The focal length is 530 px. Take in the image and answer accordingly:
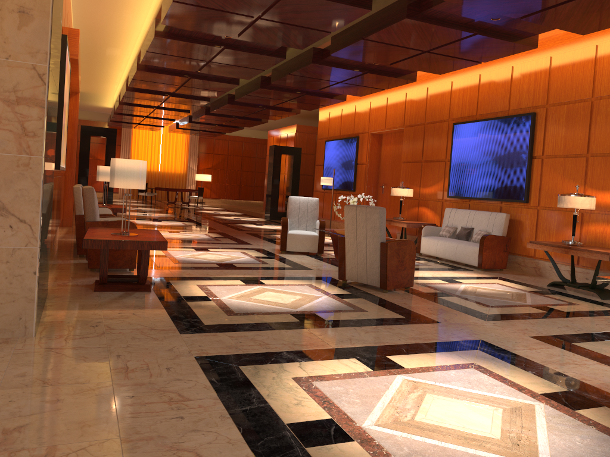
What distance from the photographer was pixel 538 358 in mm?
3811

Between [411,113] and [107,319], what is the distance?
29.6ft

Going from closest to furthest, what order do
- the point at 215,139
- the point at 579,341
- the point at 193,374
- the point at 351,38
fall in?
the point at 193,374
the point at 579,341
the point at 351,38
the point at 215,139

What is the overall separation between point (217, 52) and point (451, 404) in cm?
749

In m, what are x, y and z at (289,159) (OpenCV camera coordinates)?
(-0.52, -1.65, 18.09)

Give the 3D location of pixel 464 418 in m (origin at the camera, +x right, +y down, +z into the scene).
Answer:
(0.81, 1.07, 2.68)

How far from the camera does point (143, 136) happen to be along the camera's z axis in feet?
88.3

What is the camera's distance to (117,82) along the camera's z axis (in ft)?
56.9

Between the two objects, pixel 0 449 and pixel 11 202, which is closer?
pixel 0 449

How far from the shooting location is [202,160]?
2817cm

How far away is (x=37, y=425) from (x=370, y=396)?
1.63 m

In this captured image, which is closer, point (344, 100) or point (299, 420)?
point (299, 420)

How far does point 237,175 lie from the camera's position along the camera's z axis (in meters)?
29.0

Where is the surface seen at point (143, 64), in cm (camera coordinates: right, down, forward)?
(-330, -293, 1081)

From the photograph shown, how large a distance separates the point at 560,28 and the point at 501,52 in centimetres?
125

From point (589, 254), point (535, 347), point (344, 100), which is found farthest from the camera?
point (344, 100)

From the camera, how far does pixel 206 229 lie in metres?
12.4

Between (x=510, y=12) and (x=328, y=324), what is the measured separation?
421cm

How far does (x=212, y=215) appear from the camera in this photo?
59.3ft

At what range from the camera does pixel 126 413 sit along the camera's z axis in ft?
8.07

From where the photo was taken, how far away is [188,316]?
4295 millimetres

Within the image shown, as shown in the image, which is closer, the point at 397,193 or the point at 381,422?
the point at 381,422

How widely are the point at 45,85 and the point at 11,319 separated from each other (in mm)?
1547
